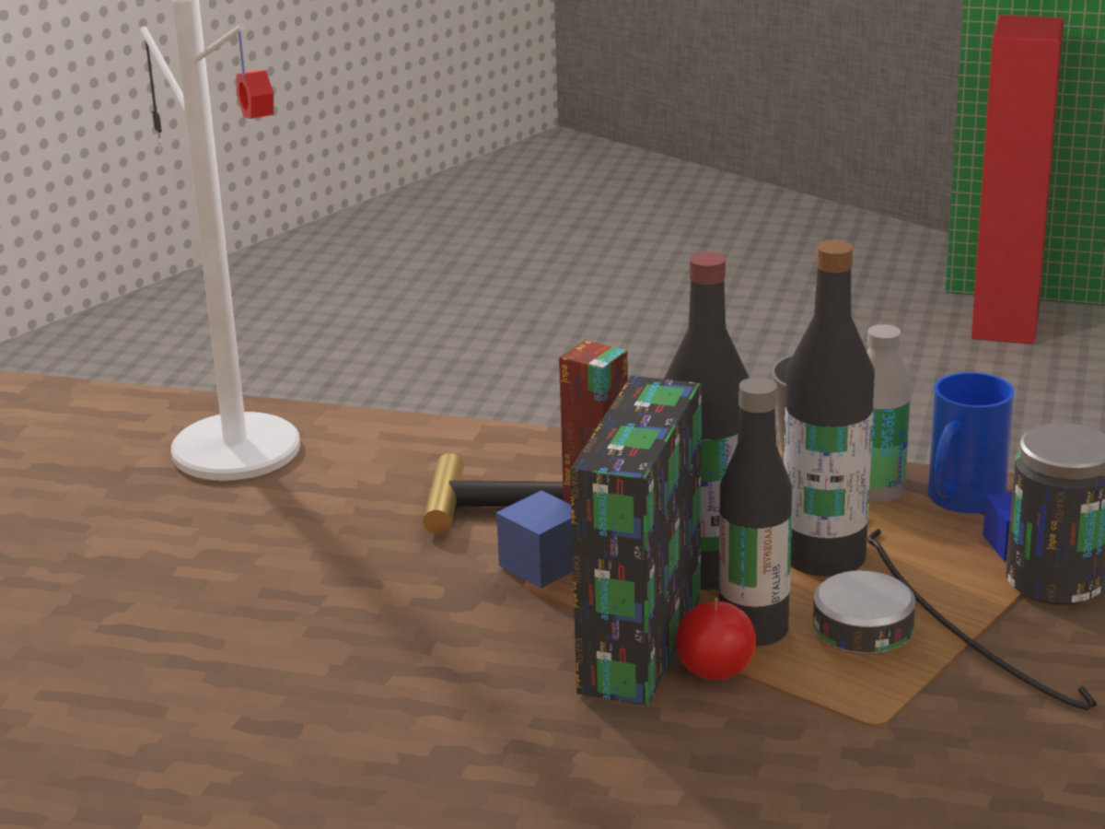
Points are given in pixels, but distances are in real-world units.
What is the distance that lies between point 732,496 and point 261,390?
269.6 centimetres

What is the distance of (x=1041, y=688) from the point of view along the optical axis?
1654mm

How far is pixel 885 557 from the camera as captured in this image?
1.839 metres

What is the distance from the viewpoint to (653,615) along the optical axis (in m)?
1.635

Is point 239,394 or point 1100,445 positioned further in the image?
point 239,394

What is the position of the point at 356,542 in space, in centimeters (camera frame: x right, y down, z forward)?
(-18.2, 11.9, 190.7)

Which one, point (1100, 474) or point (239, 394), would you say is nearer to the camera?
point (1100, 474)

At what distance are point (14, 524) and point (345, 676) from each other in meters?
0.435

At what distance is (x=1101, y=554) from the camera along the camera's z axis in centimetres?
175.4

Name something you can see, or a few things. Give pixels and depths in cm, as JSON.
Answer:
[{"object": "box", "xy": [636, 537], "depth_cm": 158.6}, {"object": "block", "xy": [536, 539], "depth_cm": 180.0}]

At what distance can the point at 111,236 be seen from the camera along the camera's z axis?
465.1 cm

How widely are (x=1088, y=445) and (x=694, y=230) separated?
3269mm

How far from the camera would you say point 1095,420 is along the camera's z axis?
4029mm

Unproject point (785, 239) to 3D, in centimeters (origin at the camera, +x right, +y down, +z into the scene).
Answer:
(55.8, -42.1, 490.6)

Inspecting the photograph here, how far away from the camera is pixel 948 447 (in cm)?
189.5

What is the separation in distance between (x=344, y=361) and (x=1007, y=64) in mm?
1501

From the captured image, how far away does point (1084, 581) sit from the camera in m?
1.756

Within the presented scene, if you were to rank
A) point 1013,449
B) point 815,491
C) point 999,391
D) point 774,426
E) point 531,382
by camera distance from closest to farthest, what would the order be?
point 774,426 → point 815,491 → point 999,391 → point 1013,449 → point 531,382
